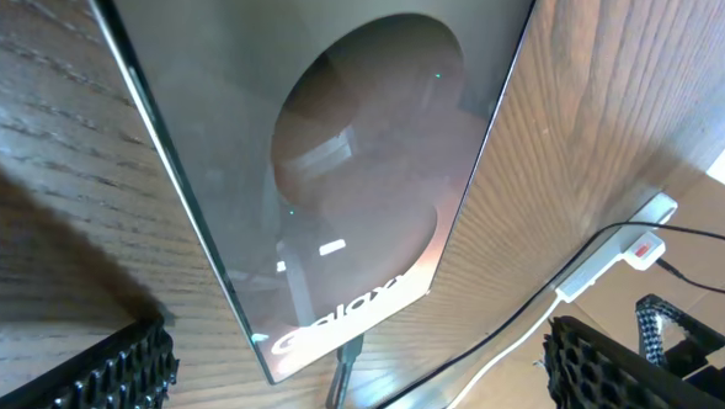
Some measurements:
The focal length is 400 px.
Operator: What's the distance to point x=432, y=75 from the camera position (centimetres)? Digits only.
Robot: 8
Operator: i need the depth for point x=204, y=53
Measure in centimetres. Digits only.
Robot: 5
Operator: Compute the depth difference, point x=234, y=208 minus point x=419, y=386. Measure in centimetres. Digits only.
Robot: -36
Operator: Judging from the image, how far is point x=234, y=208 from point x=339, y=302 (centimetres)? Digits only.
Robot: 7
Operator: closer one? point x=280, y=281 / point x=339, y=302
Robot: point x=280, y=281
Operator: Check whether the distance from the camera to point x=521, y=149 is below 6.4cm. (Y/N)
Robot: N
